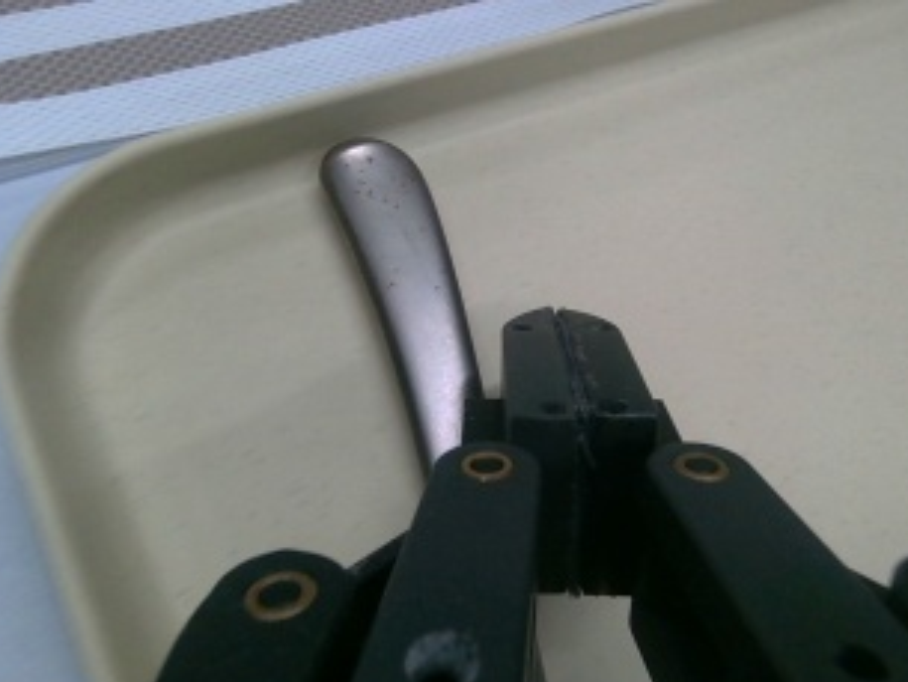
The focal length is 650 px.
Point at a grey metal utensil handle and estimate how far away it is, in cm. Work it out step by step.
Location: (400, 269)
Opposite edges: (376, 309), (458, 280)
Size in the image = sqrt((458 - 376)^2 + (309 - 280)^2) = 87 px
True size: about 1.6 cm
Distance = focal length * true size / size in the image = 650 * 1.6 / 87 = 12.0 cm
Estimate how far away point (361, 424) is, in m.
0.106
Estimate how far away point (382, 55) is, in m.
0.141
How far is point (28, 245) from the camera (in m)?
0.094
